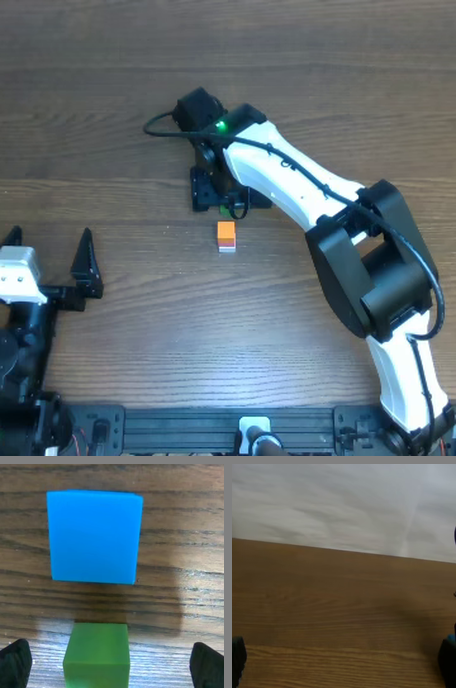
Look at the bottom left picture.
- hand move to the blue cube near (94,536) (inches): left: 0.2, up: 2.2 and back: 0.5
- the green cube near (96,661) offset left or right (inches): left: 0.2
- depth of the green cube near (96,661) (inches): 3.3
